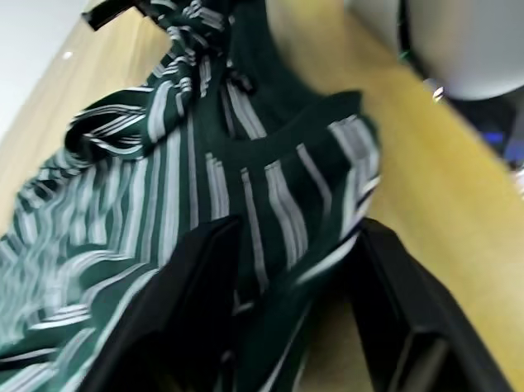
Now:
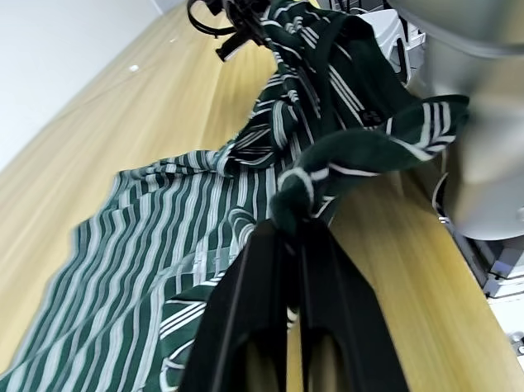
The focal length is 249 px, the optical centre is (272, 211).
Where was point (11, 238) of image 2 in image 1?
out of view
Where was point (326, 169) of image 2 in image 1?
moved
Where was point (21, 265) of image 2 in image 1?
out of view
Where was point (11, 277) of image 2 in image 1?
out of view
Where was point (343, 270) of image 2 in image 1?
on the gripper
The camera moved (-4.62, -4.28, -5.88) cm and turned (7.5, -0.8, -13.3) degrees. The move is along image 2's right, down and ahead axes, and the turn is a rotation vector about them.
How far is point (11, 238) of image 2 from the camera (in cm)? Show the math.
In image 1: out of view, so can't triangulate
Depth by eye ≈ 39.8 cm
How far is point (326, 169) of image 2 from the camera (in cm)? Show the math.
In image 1: it moved, so can't triangulate
Depth by eye ≈ 7.4 cm
